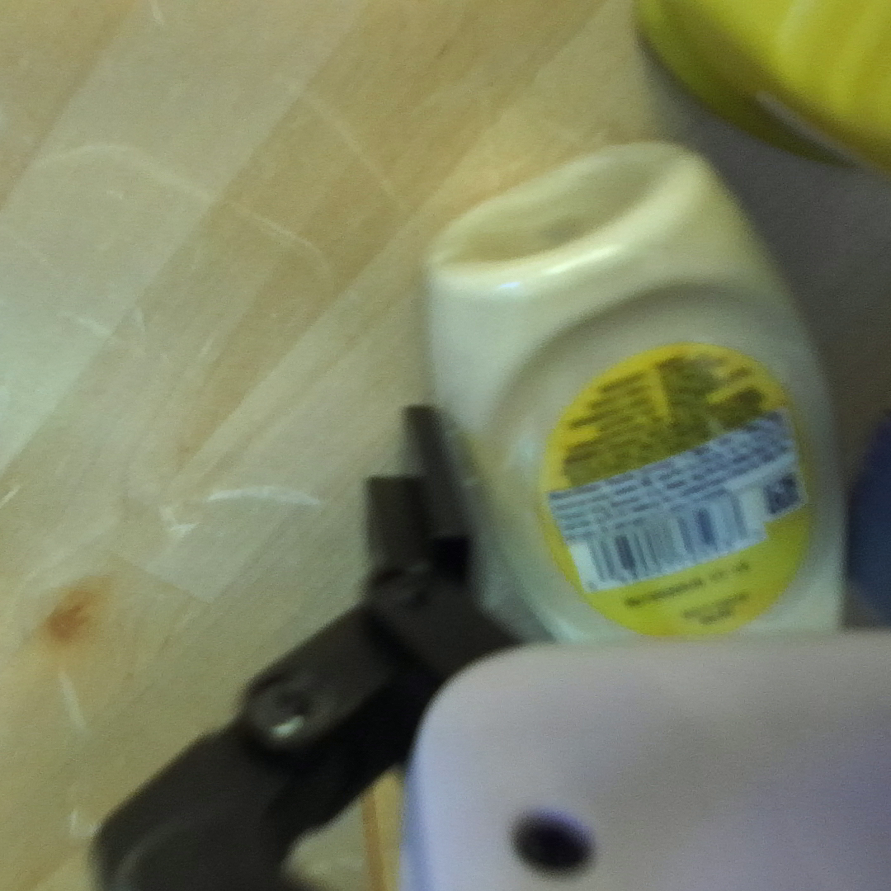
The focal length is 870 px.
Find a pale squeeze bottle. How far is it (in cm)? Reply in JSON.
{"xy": [485, 371], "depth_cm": 13.2}
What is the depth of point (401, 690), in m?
0.102
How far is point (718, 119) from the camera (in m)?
0.146
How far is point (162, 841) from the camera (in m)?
0.086
